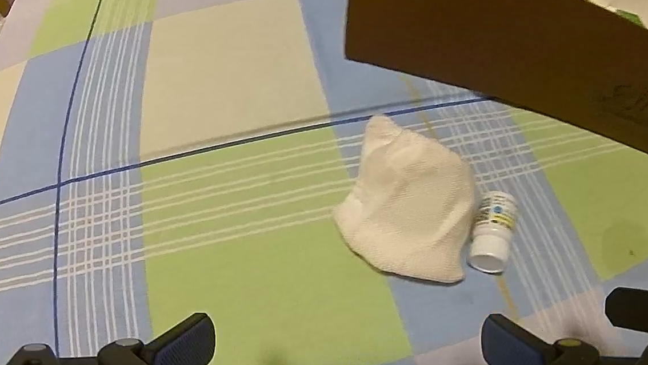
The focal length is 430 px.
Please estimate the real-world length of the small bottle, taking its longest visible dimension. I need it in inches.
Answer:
2.0 in.
